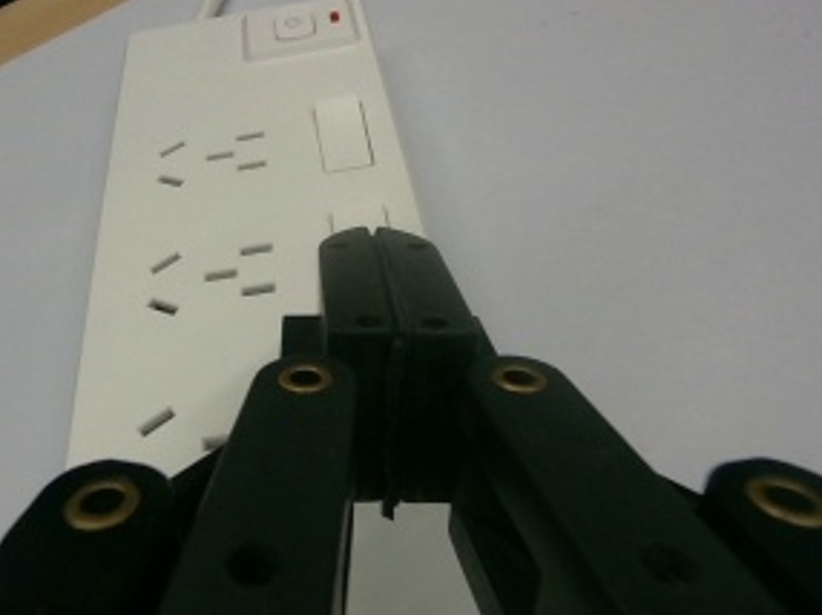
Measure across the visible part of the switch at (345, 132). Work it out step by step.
Actual size ≈ 1.3 cm
Edge pixels: (321, 137), (366, 129)
Size in pixels = √((366 - 321)² + (137 - 129)²) = 46 px
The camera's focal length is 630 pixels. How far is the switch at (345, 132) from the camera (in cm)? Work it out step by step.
Depth = focal length · actual size / size in pixels = 630 · 1.3 / 46 = 17.8 cm
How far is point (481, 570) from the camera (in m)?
0.08
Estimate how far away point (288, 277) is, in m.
0.15
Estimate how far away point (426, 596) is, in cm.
12.6
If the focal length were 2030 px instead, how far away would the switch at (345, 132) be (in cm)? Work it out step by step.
Depth = focal length · actual size / size in pixels = 2030 · 1.3 / 46 = 57.4 cm
